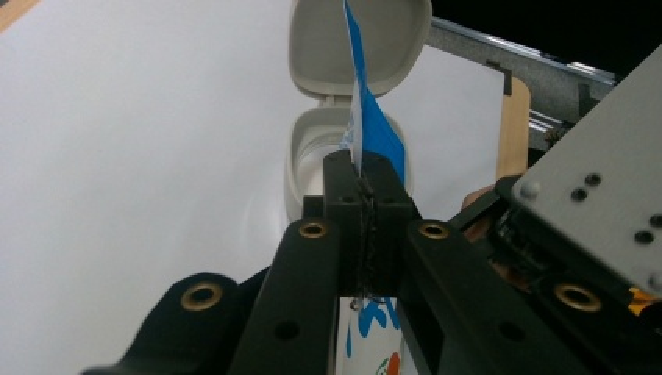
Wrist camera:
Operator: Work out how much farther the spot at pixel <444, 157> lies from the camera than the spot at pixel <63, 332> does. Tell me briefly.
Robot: About 4.5 inches further away.
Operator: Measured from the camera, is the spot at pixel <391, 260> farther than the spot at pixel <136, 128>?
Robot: No
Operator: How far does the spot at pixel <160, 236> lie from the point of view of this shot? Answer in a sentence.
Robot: I'd say 10.5 inches.
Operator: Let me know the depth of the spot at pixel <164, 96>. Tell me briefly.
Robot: 12.8 inches from the camera.
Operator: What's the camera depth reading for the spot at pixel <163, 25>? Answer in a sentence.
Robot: It's about 14.3 inches away.
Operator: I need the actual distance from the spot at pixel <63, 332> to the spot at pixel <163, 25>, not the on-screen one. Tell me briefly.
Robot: roughly 12.0 inches
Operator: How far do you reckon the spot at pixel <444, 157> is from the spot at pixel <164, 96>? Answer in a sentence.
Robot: It comes to 11.1 inches.
